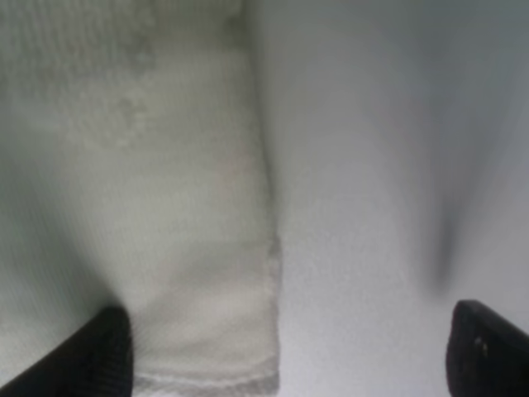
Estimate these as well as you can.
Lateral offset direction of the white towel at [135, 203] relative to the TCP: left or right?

Left

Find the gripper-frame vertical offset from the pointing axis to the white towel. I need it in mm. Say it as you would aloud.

Thirty-two millimetres up

